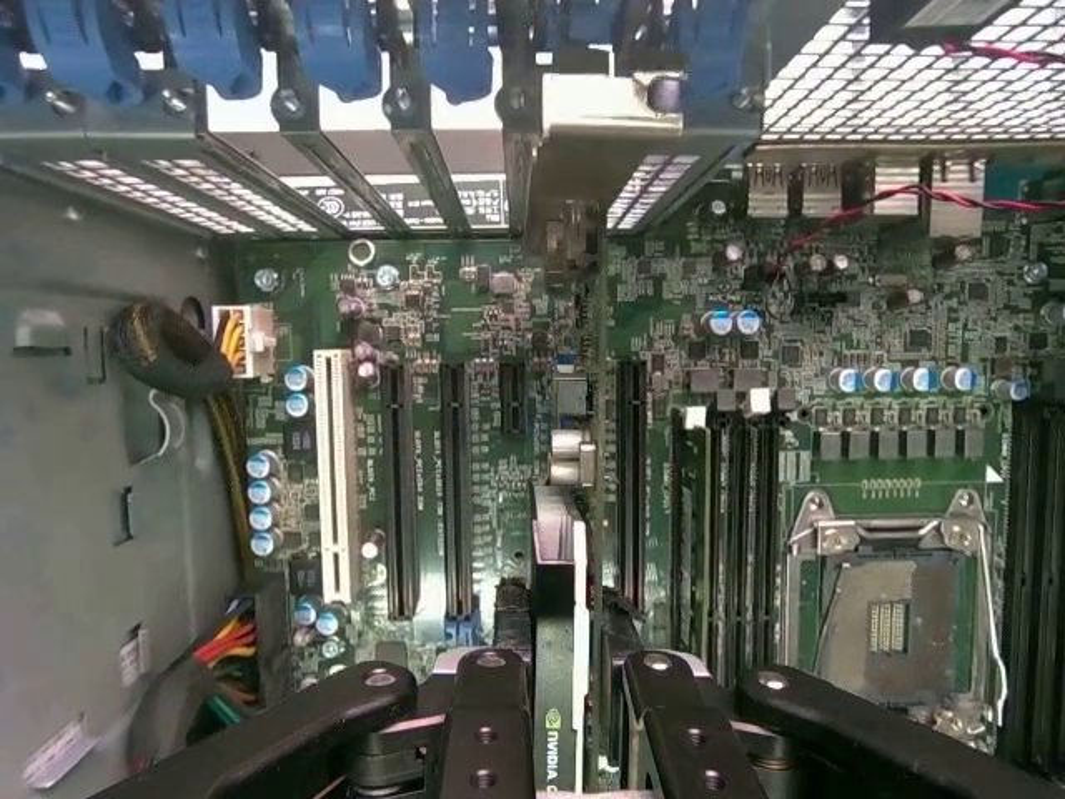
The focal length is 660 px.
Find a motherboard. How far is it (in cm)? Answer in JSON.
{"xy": [774, 441], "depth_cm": 22.8}
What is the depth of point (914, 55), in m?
0.134
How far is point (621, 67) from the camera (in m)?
0.113
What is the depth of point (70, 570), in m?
0.154
